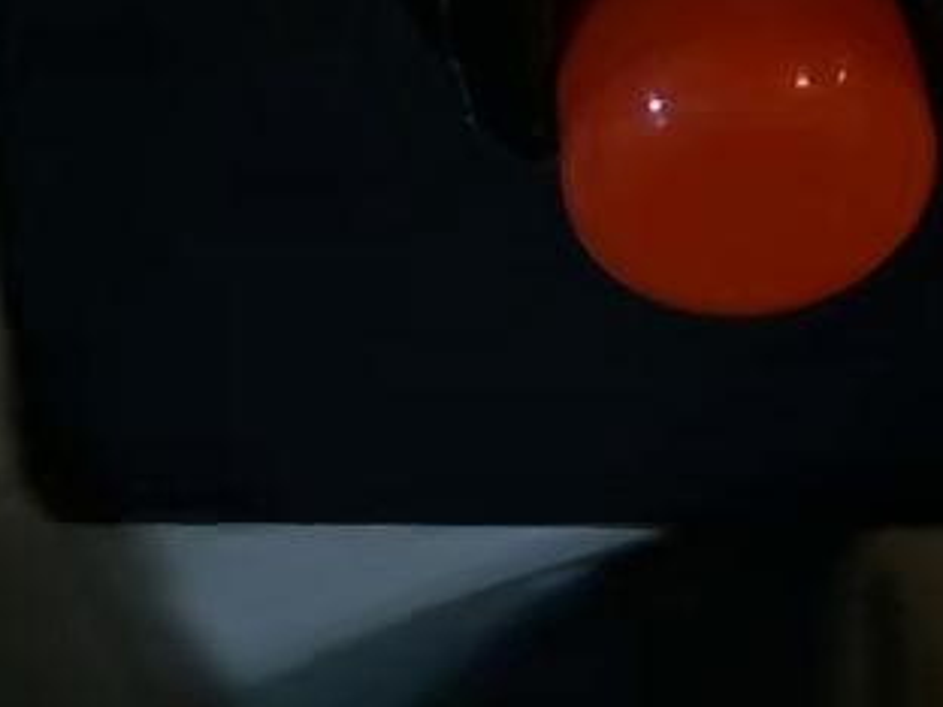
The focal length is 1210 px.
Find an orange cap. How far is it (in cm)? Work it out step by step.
Pixel: (742, 98)
Opposite edges: (572, 39), (908, 39)
Span in pixels = 908 - 572 = 336 px
Real span: about 2.2 cm
Depth = focal length * real span / span in pixels = 1210 * 2.2 / 336 = 7.9 cm
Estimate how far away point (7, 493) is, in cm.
85.0
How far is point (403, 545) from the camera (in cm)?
79.6
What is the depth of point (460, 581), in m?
0.792
